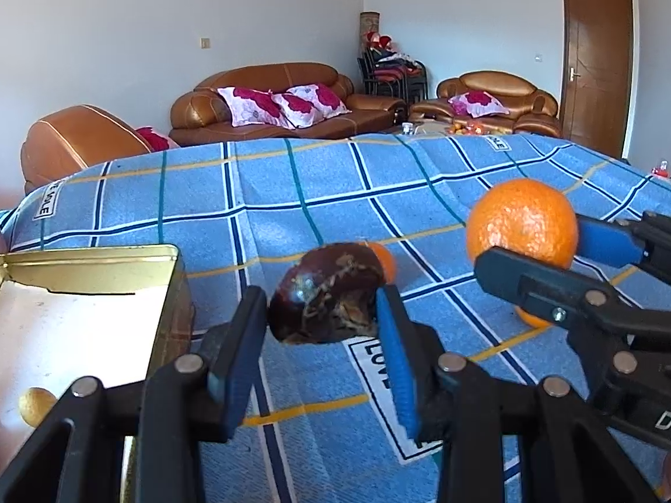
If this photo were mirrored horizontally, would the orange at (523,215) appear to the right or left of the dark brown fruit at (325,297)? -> left
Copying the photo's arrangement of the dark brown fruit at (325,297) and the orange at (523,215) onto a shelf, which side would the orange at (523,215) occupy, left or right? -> right
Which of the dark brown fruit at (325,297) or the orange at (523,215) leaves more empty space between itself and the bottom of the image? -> the orange
